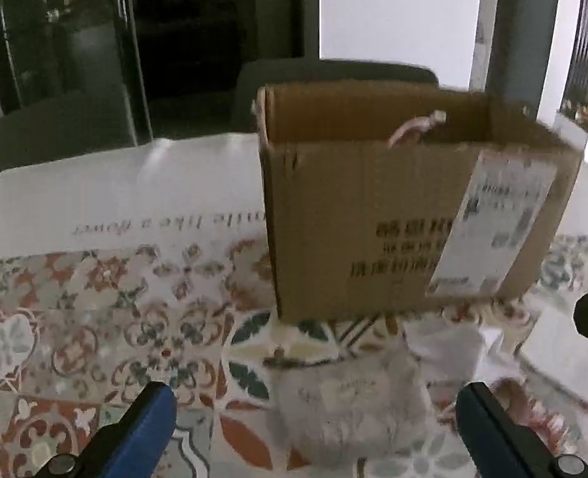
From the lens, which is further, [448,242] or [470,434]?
[448,242]

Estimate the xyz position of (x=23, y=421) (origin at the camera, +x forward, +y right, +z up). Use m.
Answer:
(0.228, -0.224, -0.139)

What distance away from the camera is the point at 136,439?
0.081 meters

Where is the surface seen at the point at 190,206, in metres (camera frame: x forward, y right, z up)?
(0.457, -0.127, 0.041)

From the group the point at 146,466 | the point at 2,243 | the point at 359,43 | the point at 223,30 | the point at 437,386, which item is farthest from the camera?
the point at 223,30

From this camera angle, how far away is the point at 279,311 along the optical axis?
0.294m

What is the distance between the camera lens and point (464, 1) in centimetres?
113.1

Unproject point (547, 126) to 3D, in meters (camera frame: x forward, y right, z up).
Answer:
(0.260, 0.208, 0.101)

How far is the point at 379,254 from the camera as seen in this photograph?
0.854 ft

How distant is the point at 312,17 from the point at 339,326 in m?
1.250

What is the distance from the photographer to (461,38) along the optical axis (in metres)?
1.226

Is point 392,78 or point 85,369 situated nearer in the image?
point 85,369

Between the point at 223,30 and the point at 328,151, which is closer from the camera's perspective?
the point at 328,151

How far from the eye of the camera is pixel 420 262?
26.9 centimetres

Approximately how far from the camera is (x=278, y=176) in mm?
218

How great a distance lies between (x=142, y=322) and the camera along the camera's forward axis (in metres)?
0.312

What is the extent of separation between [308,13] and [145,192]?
1.045 metres

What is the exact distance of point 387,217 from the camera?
0.792 feet

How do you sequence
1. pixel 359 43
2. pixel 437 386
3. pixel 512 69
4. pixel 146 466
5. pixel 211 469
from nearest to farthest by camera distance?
pixel 146 466, pixel 211 469, pixel 437 386, pixel 359 43, pixel 512 69

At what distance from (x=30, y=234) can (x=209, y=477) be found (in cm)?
42.6

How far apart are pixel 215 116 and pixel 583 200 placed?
147.5 centimetres

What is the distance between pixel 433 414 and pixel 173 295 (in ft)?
0.798

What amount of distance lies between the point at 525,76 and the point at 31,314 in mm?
3446
